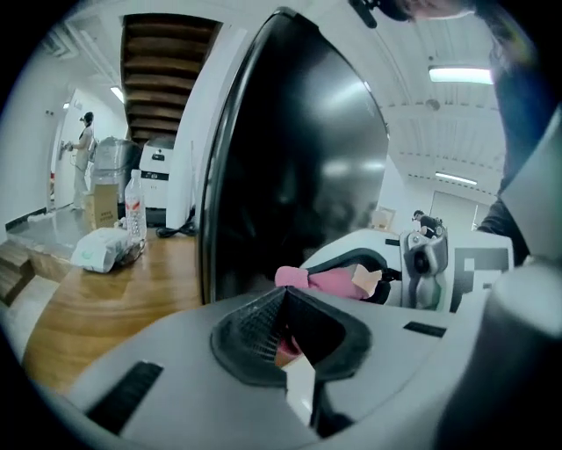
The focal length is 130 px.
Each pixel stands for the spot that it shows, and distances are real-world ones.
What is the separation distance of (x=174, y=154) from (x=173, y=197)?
356mm

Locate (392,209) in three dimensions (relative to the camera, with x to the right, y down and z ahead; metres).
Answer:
(4.389, -0.459, 4.484)

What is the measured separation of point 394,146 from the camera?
2.485 meters

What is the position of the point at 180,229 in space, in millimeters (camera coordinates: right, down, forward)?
(-421, 36, 456)

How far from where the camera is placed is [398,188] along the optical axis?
4280 millimetres

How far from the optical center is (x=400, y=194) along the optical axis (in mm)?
4221

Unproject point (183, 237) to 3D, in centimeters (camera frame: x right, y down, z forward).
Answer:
(-40.6, 6.7, 45.3)

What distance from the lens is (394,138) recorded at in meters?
2.240

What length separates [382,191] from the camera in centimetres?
477.6

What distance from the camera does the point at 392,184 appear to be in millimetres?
4446

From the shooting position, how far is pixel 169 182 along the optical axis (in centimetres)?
85.7

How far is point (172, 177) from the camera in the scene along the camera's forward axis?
0.862 metres

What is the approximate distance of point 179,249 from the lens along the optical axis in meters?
0.376
